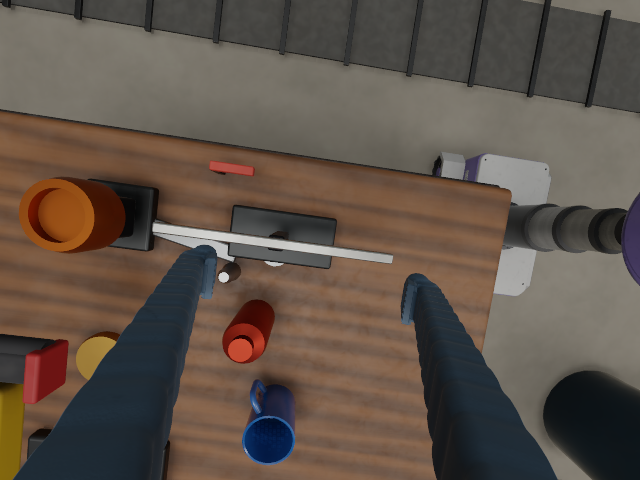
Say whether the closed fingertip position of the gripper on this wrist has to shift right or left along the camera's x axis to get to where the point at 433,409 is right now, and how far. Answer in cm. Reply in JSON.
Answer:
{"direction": "right", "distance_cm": 5.6}

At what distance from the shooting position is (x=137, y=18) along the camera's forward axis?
1.256 metres

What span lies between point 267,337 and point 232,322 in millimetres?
62

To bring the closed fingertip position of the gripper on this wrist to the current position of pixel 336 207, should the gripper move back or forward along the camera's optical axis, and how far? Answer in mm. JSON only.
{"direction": "forward", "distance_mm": 261}

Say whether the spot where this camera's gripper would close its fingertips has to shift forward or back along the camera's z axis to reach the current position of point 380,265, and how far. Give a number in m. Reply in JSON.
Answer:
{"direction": "forward", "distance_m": 0.274}

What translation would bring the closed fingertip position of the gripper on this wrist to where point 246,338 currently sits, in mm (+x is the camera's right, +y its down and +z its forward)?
(-102, 106, 135)

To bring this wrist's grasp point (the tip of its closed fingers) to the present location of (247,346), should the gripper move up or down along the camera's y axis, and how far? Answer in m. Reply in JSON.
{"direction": "down", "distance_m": 0.117}

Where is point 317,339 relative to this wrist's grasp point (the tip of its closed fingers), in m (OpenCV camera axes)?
(0.005, 0.159, 0.281)

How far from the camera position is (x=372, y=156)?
4.480 ft

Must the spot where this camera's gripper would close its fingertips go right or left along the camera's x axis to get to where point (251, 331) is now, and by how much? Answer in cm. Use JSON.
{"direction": "left", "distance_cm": 9.7}

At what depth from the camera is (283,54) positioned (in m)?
1.290

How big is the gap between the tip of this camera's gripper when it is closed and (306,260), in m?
0.249

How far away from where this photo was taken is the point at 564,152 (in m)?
1.406

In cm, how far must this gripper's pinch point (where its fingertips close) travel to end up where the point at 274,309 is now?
30.0

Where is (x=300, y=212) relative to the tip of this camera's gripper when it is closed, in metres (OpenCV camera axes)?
(-0.028, -0.097, 0.258)

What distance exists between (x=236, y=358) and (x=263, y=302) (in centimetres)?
14.1

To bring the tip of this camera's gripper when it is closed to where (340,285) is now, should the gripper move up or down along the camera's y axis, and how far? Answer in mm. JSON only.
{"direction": "down", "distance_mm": 48}

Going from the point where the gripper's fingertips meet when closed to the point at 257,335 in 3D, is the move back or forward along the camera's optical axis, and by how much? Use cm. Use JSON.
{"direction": "forward", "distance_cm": 14.9}

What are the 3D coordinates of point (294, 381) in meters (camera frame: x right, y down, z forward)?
(-0.052, 0.290, 0.587)
